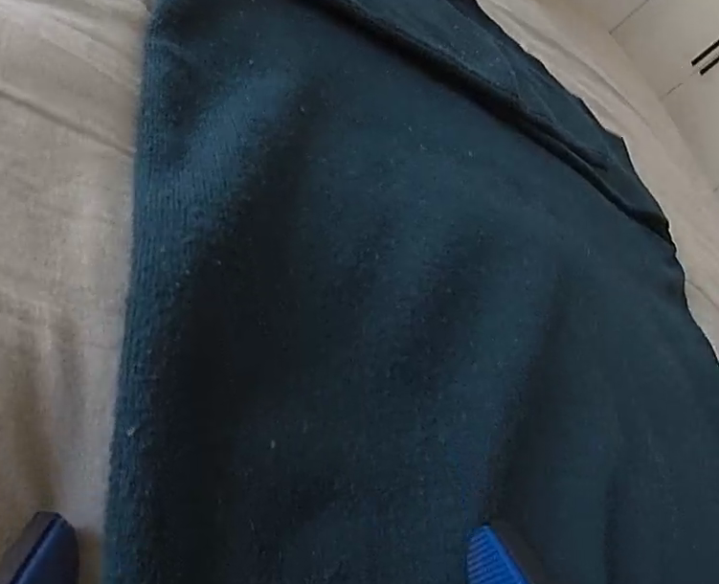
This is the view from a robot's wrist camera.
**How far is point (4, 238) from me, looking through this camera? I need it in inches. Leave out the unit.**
4.4

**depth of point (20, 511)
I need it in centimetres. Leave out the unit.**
8.6

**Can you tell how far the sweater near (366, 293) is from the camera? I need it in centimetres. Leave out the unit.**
17.3

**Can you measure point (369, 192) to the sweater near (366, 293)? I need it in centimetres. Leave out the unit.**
4.7

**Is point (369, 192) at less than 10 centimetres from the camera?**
no

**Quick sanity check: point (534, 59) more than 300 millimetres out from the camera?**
yes

